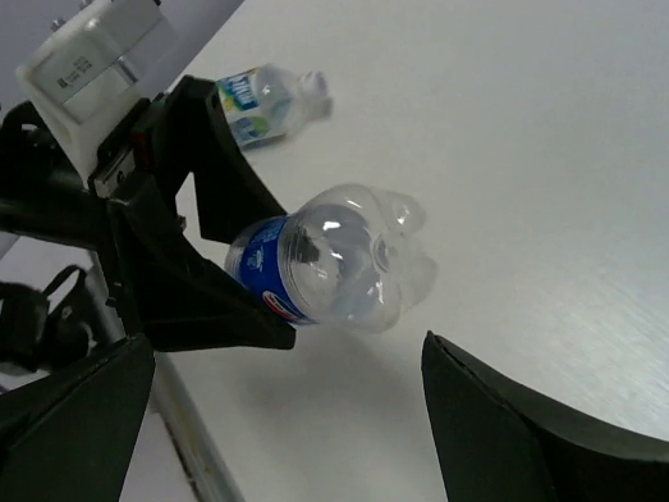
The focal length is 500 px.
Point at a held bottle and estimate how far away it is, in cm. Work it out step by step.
Location: (326, 270)
Edges: (326, 323), (338, 186)
Apparent size = sqrt((338 - 326)^2 + (323 - 186)^2) = 138 px
Physical size: about 5.7 cm
Distance from the camera = focal length * physical size / apparent size = 500 * 5.7 / 138 = 20.7 cm
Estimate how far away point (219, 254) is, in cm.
54.3
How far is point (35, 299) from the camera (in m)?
0.503
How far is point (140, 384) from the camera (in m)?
0.137
